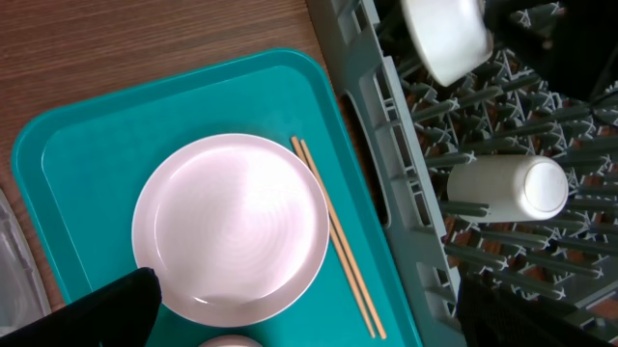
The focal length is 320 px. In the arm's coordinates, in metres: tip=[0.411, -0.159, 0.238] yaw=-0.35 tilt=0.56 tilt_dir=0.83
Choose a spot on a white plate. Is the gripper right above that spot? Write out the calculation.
White plate: at (230, 235)
Spot straight below the gripper: (255, 220)
Error right in the picture ≈ -0.024 m
Error up in the picture ≈ -0.015 m
Picture right, in the arm's axes = (cos(yaw), sin(yaw)) = (cos(-0.35), sin(-0.35)) = (0.939, -0.343)
Picture up, in the arm's axes = (-sin(yaw), cos(yaw)) = (0.343, 0.939)
Move = error right · picture right + error up · picture up = -0.024 · (0.939, -0.343) + (-0.015) · (0.343, 0.939) = (-0.028, -0.006) m
New position = tip + move = (0.411, -0.159) + (-0.028, -0.006) = (0.383, -0.165) m
Length of the move = √((-0.028)² + (-0.006)²) = 0.029 m
Lined up (within 0.02 m)? 0.029 ≥ 0.02, so no
